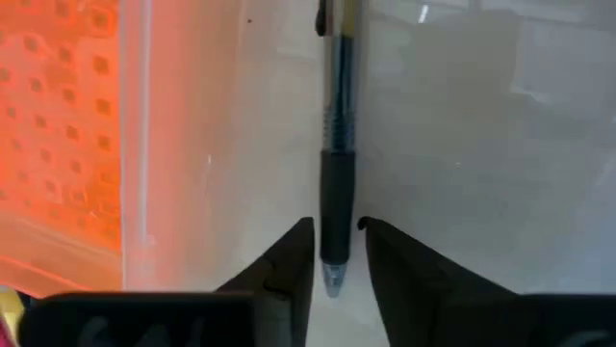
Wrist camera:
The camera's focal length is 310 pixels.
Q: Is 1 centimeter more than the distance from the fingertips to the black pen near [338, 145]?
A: no
